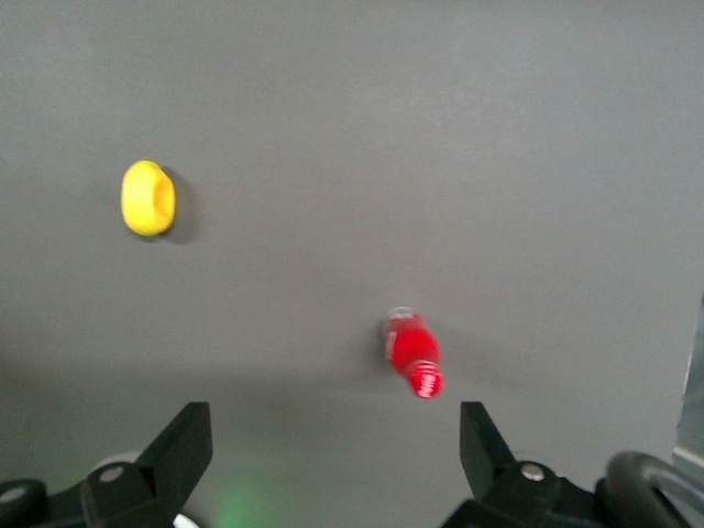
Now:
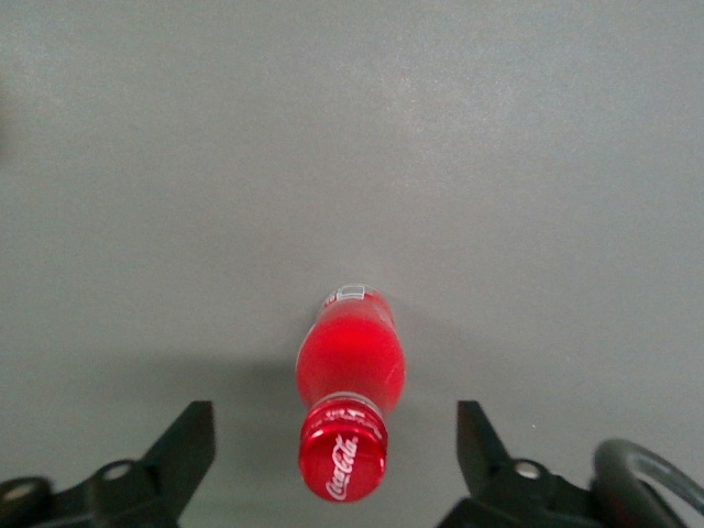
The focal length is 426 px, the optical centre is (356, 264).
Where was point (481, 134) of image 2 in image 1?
[468, 226]
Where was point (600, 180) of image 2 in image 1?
[535, 251]
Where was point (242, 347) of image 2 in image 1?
[331, 346]
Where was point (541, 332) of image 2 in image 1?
[502, 337]
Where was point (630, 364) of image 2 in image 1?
[554, 355]
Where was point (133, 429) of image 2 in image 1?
[266, 395]
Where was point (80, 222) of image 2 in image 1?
[239, 276]
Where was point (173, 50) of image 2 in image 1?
[295, 179]
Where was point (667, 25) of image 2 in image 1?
[570, 166]
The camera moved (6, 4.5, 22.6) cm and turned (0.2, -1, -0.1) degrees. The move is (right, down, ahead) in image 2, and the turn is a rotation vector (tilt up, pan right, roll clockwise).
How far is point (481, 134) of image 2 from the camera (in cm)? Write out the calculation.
Match in image 1: (468, 226)
Lens distortion: small
Corrected for the turn = (468, 226) rotated by (-0.2, 1, 0.1) degrees = (476, 228)
Shift in y = 228 - 134 = 94 px
Pixels from centre = 228 - 264 = -36 px
Depth = (focal length * move down - pixels from centre * move ahead) / shift = (426 * 4.5 - (-36) * 22.6) / 94 = (1917 - (-813.6)) / 94 = 2730.6 / 94 = 29.0 cm
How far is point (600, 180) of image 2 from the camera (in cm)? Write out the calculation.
Match in image 1: (535, 251)
Lens distortion: small
Corrected for the turn = (535, 251) rotated by (-0.2, 1, 0.1) degrees = (544, 253)
Shift in y = 253 - 180 = 73 px
Pixels from centre = 253 - 264 = -11 px
Depth = (focal length * move down - pixels from centre * move ahead) / shift = (426 * 4.5 - (-11) * 22.6) / 73 = (1917 - (-248.6)) / 73 = 2165.6 / 73 = 29.7 cm
